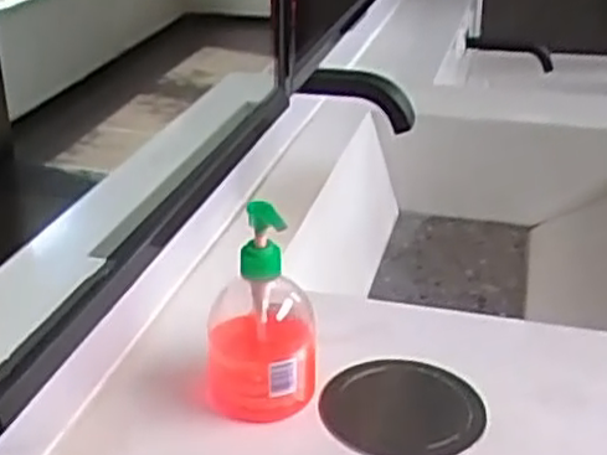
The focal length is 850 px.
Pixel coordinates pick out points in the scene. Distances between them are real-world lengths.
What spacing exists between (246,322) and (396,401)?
15.7 centimetres

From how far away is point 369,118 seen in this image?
1195 mm

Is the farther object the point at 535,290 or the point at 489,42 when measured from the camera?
the point at 489,42

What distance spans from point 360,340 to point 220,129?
1.983ft

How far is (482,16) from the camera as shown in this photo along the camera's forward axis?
195.2 cm

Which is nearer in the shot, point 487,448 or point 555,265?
point 487,448

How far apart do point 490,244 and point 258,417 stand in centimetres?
70.4

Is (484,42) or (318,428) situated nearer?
(318,428)

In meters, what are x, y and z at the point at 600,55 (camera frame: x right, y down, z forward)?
(0.723, -0.423, 2.158)

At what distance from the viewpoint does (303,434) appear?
64.6 cm

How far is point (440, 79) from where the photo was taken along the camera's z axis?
147.5 centimetres

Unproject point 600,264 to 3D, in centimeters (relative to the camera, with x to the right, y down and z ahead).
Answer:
(42.6, 5.4, 126.9)

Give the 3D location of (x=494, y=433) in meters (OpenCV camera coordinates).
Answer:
(0.141, 0.153, 0.644)

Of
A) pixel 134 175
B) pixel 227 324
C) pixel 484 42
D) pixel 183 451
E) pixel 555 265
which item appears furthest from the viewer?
pixel 484 42

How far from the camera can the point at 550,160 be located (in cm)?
137.4

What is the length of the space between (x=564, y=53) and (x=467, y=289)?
3.864 ft

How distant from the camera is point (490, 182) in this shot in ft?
4.716

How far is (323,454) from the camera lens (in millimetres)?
626

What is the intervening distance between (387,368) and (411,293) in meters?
0.441

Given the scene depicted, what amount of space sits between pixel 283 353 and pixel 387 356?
0.107 meters

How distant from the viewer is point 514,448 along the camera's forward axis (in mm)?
630

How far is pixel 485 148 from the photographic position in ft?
4.793

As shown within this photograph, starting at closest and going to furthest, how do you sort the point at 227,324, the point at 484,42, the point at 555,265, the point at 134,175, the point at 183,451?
the point at 183,451 < the point at 227,324 < the point at 134,175 < the point at 555,265 < the point at 484,42
